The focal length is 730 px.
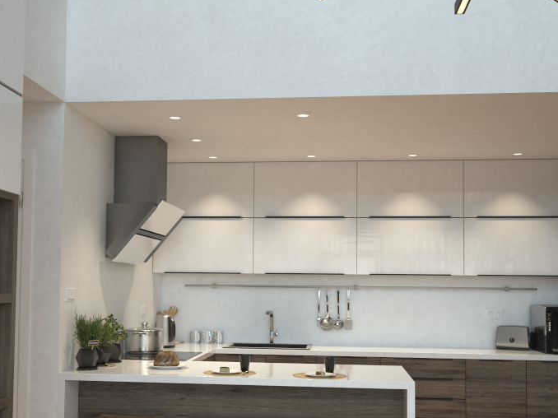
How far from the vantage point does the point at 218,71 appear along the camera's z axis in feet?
13.6

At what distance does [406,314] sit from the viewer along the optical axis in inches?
247

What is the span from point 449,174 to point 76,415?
352cm

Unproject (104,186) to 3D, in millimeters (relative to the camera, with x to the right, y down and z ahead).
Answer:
(-1179, -153, 4913)

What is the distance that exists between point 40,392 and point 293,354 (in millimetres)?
2235

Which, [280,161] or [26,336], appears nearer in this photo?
[26,336]

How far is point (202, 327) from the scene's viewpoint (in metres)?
6.40

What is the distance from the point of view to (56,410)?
4.02 m

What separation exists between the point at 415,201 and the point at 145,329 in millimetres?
2441

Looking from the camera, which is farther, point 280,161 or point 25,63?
point 280,161

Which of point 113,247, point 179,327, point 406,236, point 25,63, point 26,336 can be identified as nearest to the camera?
point 25,63

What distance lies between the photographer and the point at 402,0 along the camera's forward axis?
410cm

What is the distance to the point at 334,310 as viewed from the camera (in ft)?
20.8

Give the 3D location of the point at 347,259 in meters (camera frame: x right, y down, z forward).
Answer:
(0.57, 0.42, 6.05)

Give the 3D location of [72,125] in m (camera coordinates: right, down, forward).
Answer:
(-1.23, -0.50, 4.33)

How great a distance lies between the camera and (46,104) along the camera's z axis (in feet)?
13.8

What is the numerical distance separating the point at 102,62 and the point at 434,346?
3690 mm

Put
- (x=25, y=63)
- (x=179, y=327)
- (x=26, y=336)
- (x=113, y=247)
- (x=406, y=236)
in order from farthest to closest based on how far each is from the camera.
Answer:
(x=179, y=327), (x=406, y=236), (x=113, y=247), (x=26, y=336), (x=25, y=63)

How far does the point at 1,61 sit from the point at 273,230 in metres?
3.67

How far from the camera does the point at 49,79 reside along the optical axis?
399cm

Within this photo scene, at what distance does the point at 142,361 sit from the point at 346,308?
7.22 feet

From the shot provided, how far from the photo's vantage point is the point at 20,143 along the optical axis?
9.19 ft

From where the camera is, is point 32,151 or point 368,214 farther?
point 368,214
